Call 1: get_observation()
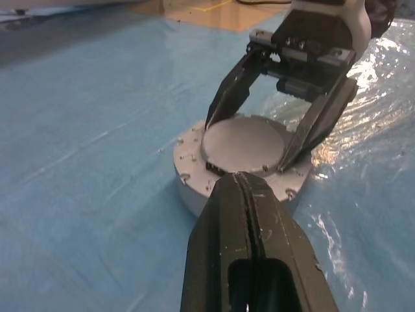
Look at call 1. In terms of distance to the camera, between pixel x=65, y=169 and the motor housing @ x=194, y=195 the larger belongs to pixel x=65, y=169.
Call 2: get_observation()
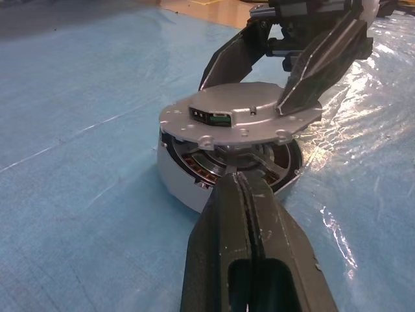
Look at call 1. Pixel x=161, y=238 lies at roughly 6.6 inches from the camera.
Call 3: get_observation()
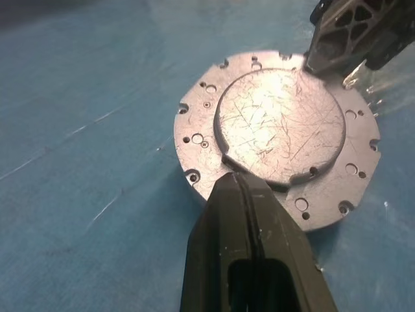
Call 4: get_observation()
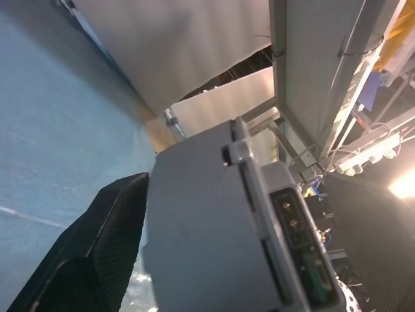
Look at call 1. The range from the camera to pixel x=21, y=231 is 6.9 inches.
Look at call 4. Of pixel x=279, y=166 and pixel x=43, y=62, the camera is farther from pixel x=43, y=62.
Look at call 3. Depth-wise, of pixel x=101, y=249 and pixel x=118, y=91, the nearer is pixel x=101, y=249.
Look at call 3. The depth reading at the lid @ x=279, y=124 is 4.5 inches.
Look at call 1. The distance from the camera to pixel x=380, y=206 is 7.3 inches.
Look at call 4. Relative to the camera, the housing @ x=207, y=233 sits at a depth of 2.6 inches.
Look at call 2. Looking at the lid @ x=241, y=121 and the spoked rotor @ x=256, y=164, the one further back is the spoked rotor.
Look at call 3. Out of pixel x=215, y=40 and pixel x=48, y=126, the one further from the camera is pixel x=215, y=40.
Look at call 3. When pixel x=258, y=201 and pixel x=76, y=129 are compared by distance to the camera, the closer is pixel x=258, y=201.
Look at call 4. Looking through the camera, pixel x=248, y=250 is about 2.4 inches away.
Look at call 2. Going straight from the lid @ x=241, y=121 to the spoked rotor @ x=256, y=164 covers 1.4 inches.
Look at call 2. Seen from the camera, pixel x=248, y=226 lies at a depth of 2.6 inches.
